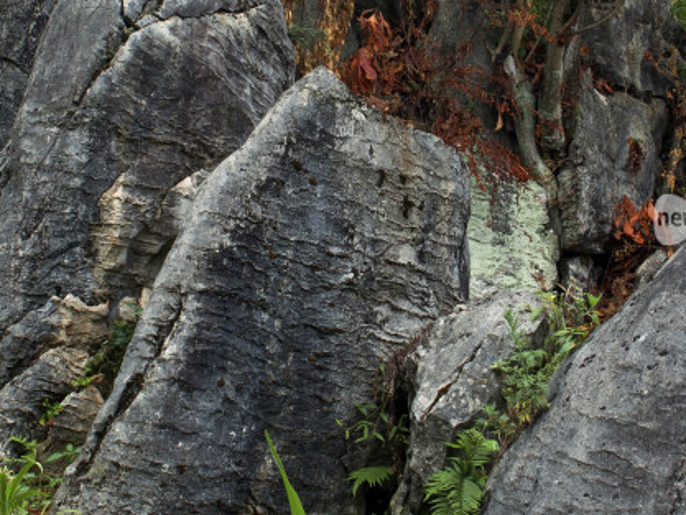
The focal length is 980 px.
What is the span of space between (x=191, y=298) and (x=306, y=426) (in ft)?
2.93

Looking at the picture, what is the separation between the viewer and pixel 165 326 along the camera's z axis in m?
4.89

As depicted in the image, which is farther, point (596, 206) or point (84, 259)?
point (596, 206)

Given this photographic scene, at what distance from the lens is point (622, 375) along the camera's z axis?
4323mm

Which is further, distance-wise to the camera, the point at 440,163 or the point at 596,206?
the point at 596,206

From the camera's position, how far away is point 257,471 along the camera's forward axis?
16.1ft

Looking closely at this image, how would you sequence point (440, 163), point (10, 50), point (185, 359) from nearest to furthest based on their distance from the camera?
point (185, 359) < point (440, 163) < point (10, 50)

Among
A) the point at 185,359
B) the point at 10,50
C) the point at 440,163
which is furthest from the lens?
the point at 10,50

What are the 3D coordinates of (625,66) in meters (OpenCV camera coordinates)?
(2.65, -1.79, 9.09)

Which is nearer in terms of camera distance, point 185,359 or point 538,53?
point 185,359

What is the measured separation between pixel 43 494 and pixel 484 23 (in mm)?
5847

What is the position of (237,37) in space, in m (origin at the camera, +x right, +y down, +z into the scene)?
(-0.65, -1.37, 6.04)

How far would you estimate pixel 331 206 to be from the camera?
531cm

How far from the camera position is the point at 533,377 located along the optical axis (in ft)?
15.4

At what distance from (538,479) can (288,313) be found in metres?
1.53

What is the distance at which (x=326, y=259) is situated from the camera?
524cm

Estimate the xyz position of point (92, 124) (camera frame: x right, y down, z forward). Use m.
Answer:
(-1.42, -0.76, 5.57)

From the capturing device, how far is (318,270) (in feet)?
17.1

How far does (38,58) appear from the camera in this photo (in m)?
6.08

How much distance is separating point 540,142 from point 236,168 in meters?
4.17

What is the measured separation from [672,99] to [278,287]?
5.68 metres

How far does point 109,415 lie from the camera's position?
15.7ft

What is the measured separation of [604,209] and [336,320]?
12.6 feet
